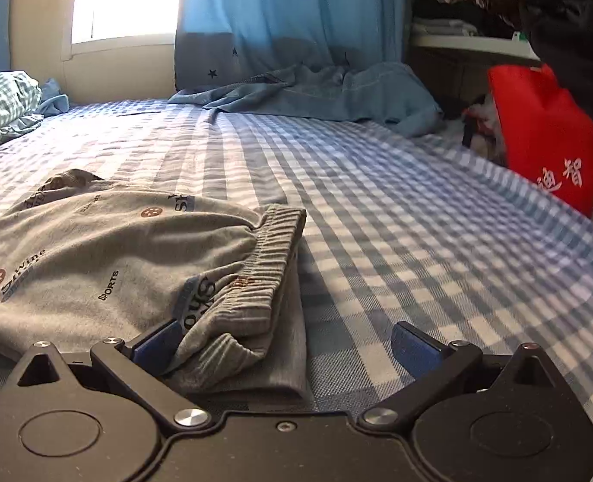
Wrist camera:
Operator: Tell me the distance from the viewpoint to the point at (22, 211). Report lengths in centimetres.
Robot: Estimated at 20.9 centimetres.
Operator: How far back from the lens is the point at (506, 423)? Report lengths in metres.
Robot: About 0.047 metres.
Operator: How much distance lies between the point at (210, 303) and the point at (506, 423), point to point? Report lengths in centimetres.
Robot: That's roughly 14.4 centimetres.
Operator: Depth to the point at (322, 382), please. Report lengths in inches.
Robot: About 5.9 inches.
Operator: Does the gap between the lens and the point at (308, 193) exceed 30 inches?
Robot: no
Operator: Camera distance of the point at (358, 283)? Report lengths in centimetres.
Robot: 22.8 centimetres or so.
